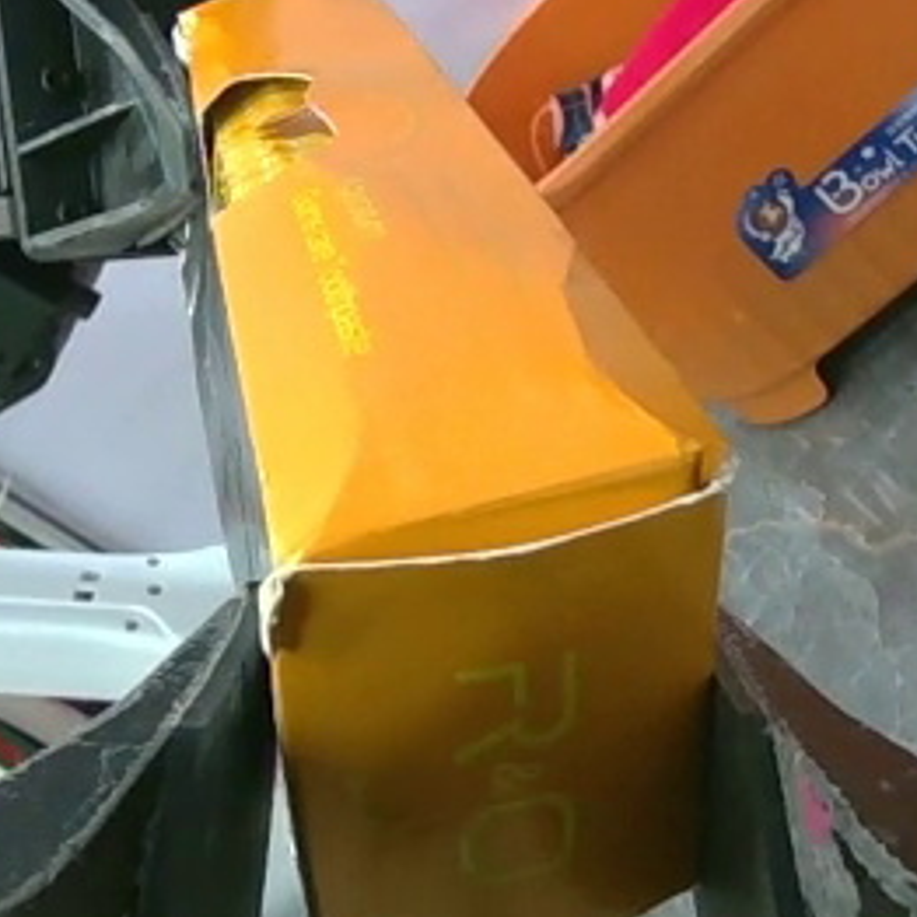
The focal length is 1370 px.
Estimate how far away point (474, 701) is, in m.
0.11
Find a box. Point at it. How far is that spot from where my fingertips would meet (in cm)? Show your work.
Where the fingertips would meet: pixel (483, 633), depth: about 14.9 cm
Box: pixel (488, 463), depth: about 11.0 cm
Ahead = object depth - fingertip depth = 11.0 - 14.9 = -3.9 cm
Right of the fingertips: about 0.1 cm
Down from the fingertips: about -1.9 cm
Distance = sqrt(ahead^2 + right^2 + down^2) = sqrt((-3.9)^2 + 0.1^2 + (-1.9)^2) = 4.3 cm
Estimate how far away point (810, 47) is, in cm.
51.1
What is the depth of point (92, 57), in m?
0.29
